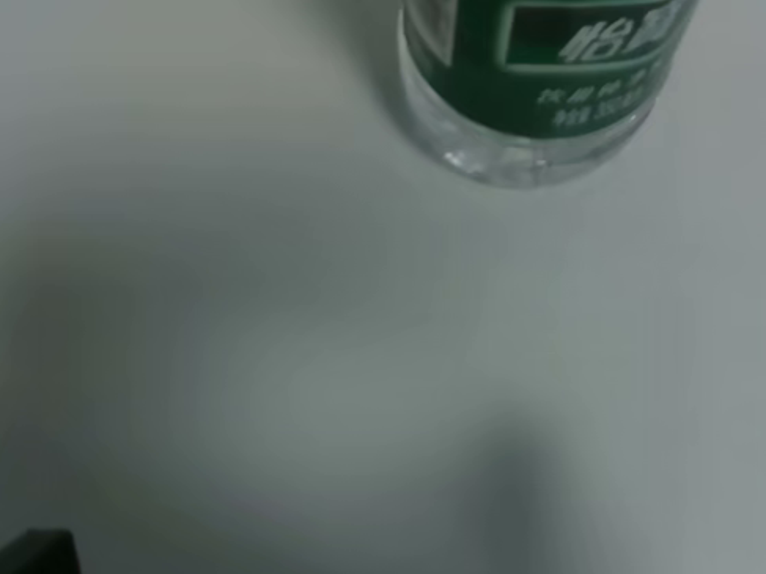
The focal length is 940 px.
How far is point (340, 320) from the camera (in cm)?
20.1
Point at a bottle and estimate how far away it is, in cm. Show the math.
Position in the image: (529, 90)
Endpoints: (406, 91), (658, 91)
Apparent size = 658 - 406 = 252 px
Actual size: about 5.3 cm
Distance from the camera = focal length * actual size / apparent size = 940 * 5.3 / 252 = 19.8 cm
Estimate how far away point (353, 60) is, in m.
0.226
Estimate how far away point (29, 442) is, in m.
0.187
